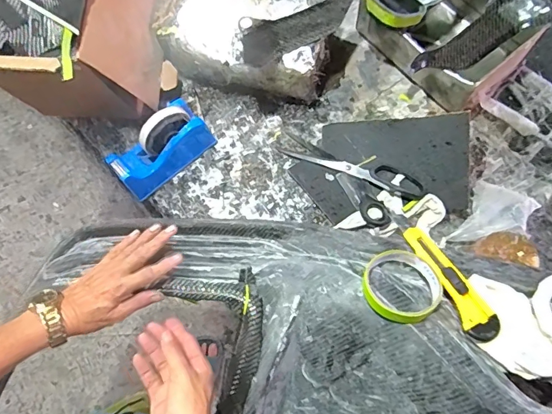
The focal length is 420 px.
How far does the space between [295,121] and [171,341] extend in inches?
16.68

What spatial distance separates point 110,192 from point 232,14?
1043 millimetres

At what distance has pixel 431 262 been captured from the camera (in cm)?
49.5

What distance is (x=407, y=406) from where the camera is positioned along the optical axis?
0.463 meters

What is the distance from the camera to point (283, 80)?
0.661 meters

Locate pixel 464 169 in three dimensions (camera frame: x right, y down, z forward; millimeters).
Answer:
(277, -54, 627)

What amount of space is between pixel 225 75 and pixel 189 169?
0.163m

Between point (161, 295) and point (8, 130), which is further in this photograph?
point (8, 130)

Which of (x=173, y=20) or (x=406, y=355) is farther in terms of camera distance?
(x=173, y=20)

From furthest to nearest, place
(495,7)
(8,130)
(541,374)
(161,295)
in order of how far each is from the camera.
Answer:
(8,130)
(495,7)
(161,295)
(541,374)

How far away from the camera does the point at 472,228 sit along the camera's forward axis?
63.6 cm

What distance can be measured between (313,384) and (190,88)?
0.523 meters

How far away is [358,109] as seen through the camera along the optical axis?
72.8 centimetres

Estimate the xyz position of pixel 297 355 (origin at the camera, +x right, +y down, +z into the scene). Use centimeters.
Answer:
(2.5, 17.6, 49.7)

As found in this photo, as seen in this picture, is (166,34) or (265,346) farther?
(166,34)

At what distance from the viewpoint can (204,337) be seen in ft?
4.385

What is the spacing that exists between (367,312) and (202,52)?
1.480 feet

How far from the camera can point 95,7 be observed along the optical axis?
1.800 feet

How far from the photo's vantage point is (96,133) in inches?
28.73

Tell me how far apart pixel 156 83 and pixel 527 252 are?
1.970ft

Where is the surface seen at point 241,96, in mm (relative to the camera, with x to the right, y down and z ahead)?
(-61, -193, 740)

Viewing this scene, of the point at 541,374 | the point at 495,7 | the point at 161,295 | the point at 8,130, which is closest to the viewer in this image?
the point at 541,374

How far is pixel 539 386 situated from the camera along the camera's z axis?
23.33 inches
